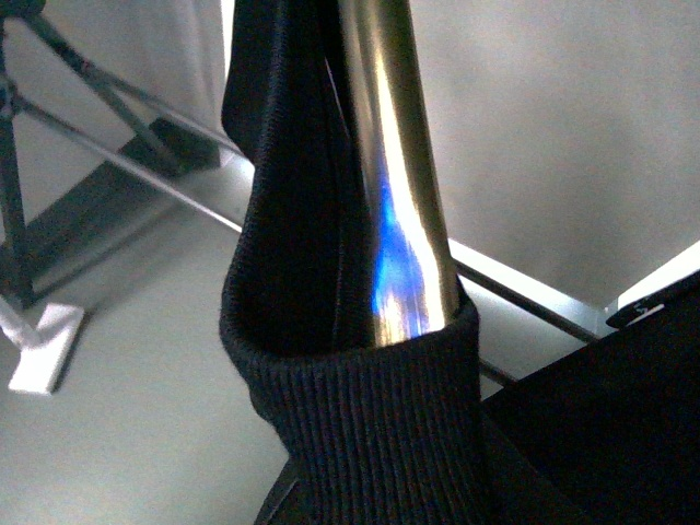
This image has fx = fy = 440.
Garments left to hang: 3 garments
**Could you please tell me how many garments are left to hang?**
There are 3 garments left to hang.

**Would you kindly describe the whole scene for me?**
A dark, ribbed item hangs in the foreground, with a shiny metallic bar beside it that has a bright bluish reflection. Behind it are a plain grey surface and several thin rods or bars, with a small whitish piece at the lower left. Another dark area fills the lower right.

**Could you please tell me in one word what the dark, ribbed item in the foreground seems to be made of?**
Fabric

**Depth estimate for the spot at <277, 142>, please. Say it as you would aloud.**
Eight centimetres

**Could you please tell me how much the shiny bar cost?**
Sorry, the photo can't show that.

